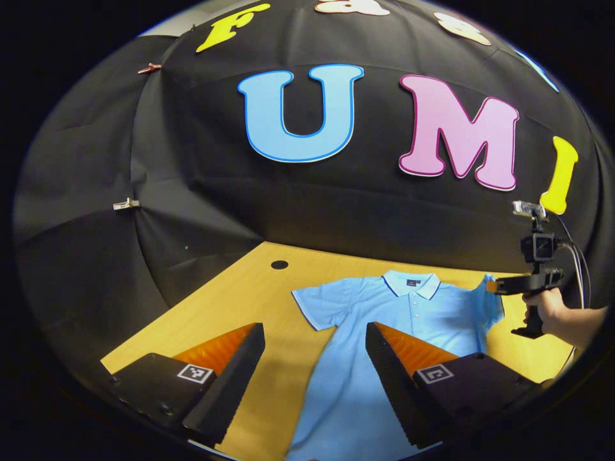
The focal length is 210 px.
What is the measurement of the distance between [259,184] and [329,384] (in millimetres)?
577

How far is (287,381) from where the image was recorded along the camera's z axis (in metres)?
0.245

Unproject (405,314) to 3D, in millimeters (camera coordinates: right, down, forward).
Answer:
(212, 208, 374)

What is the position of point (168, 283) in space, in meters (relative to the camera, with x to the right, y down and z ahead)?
(-0.535, 0.228, 0.631)

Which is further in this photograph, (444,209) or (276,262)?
(276,262)

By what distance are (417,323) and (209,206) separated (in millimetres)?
731

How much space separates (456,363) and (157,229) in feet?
2.697

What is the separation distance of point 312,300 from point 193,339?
0.951ft

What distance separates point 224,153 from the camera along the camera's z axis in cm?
55.1

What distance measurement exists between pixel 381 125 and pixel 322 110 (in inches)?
5.76

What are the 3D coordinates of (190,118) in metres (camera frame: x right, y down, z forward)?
(-0.400, -0.432, 0.510)

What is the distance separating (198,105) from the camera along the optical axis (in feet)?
1.580

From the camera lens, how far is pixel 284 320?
39.1 centimetres

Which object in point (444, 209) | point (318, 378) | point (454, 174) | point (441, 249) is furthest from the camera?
point (441, 249)

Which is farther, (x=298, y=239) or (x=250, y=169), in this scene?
(x=298, y=239)

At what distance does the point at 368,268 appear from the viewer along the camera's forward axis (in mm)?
574

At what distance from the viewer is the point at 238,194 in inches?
24.48

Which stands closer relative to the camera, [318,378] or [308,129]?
[318,378]

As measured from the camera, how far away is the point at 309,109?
0.422m

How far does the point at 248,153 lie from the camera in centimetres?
53.1

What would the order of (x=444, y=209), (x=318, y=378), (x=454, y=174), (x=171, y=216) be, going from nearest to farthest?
1. (x=318, y=378)
2. (x=454, y=174)
3. (x=444, y=209)
4. (x=171, y=216)

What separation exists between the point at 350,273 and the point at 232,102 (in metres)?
0.662

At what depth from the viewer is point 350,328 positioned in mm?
356
